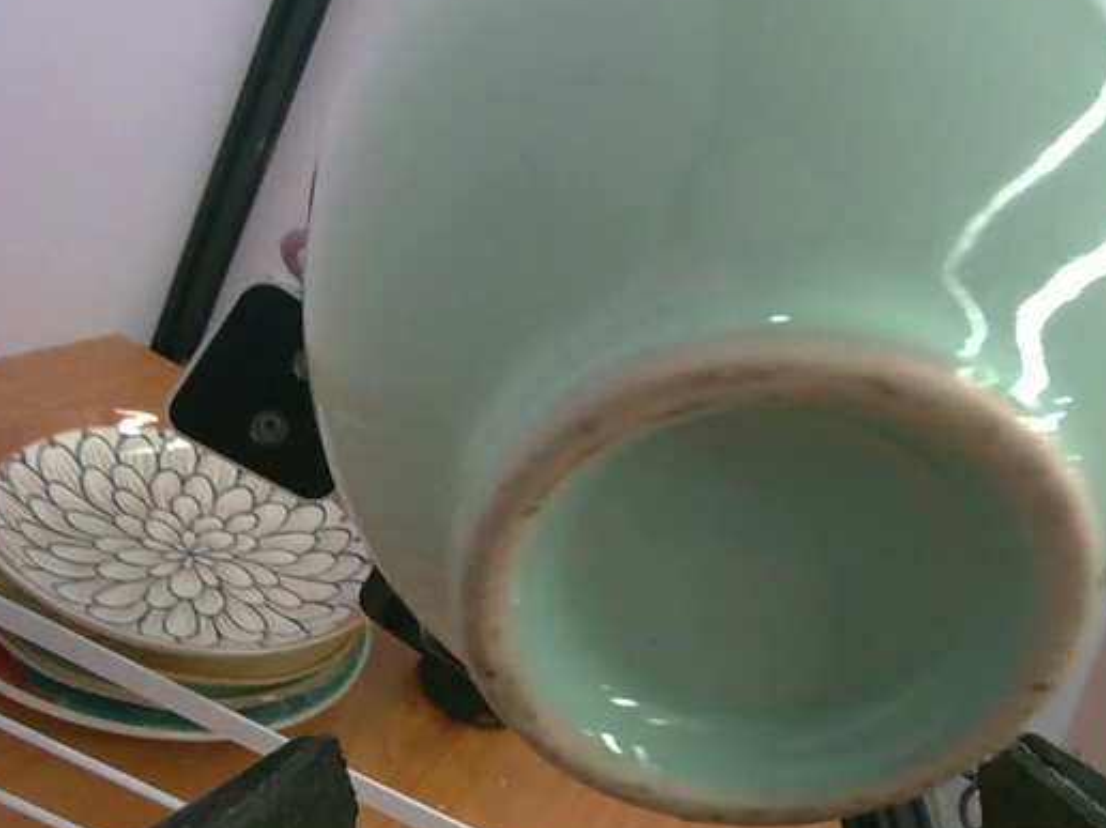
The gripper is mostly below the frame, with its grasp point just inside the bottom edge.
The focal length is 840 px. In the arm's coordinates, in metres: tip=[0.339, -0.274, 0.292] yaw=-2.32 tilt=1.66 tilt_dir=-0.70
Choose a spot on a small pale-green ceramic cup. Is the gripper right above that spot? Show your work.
Small pale-green ceramic cup: at (754, 317)
Where the gripper would land: (661, 788)
Offset right in the picture ~ -0.020 m, after correcting for the viewing angle (in raw pixels, the point is right of the landing spot)
Offset up in the picture ~ -0.020 m, after correcting for the viewing angle (in raw pixels, the point is above the landing spot)
Picture right, in the arm's axes = (cos(yaw), sin(yaw)) = (cos(-2.32), sin(-2.32)) = (-0.681, -0.732)
Picture up, in the arm's axes = (-sin(yaw), cos(yaw)) = (0.732, -0.681)
Move = offset right * picture right + offset up * picture up = -0.020 * (-0.681, -0.732) + (-0.020) * (0.732, -0.681) = (-0.001, 0.028) m
Goal = tip + move = (0.339, -0.274) + (-0.001, 0.028) = (0.338, -0.246) m
Length of the move = sqrt((-0.001)**2 + 0.028**2) = 0.028 m
Lined up (within 0.02 m)? 0.028 >= 0.02, so no
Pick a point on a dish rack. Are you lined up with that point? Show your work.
Dish rack: at (212, 715)
Where the gripper would land: (661, 788)
Offset right in the picture ~ -0.088 m
Offset up in the picture ~ 0.159 m
Picture right, in the arm's axes = (cos(yaw), sin(yaw)) = (cos(-2.32), sin(-2.32)) = (-0.681, -0.732)
Picture up, in the arm's axes = (-sin(yaw), cos(yaw)) = (0.732, -0.681)
Move = offset right * picture right + offset up * picture up = -0.088 * (-0.681, -0.732) + 0.159 * (0.732, -0.681) = (0.176, -0.044) m
Goal = tip + move = (0.339, -0.274) + (0.176, -0.044) = (0.515, -0.318) m
Length of the move = sqrt(0.176**2 + (-0.044)**2) = 0.181 m
Lined up (within 0.02 m)? 0.181 >= 0.02, so no
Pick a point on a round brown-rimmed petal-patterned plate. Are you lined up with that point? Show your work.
Round brown-rimmed petal-patterned plate: at (165, 548)
Where the gripper would land: (661, 788)
Offset right in the picture ~ -0.184 m
Offset up in the picture ~ 0.325 m
Picture right, in the arm's axes = (cos(yaw), sin(yaw)) = (cos(-2.32), sin(-2.32)) = (-0.681, -0.732)
Picture up, in the arm's axes = (-sin(yaw), cos(yaw)) = (0.732, -0.681)
Move = offset right * picture right + offset up * picture up = -0.184 * (-0.681, -0.732) + 0.325 * (0.732, -0.681) = (0.363, -0.087) m
Goal = tip + move = (0.339, -0.274) + (0.363, -0.087) = (0.702, -0.361) m
Length of the move = sqrt(0.363**2 + (-0.087)**2) = 0.373 m
Lined up (within 0.02 m)? 0.373 >= 0.02, so no
